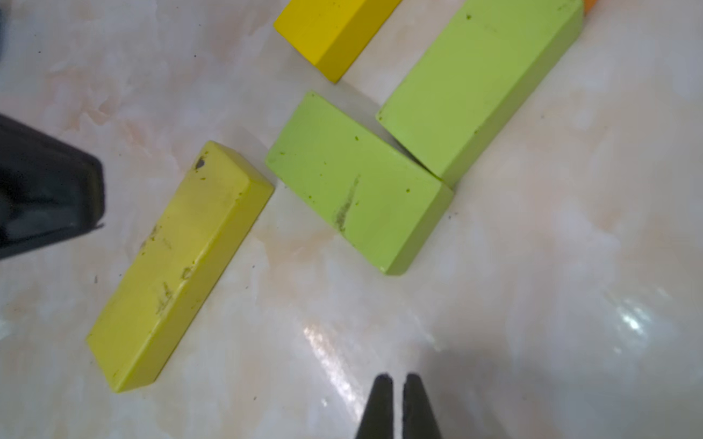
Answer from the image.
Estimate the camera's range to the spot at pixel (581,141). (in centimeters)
About 9.4 cm.
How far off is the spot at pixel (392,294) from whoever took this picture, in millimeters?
116 mm, roughly.
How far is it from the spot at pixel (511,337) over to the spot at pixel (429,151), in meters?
About 0.054 m, straight-line.
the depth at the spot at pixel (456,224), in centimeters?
Roughly 10.9 cm from the viewpoint.
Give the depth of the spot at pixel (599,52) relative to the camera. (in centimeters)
I'd estimate 9.5 cm.
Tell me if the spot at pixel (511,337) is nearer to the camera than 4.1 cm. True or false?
false
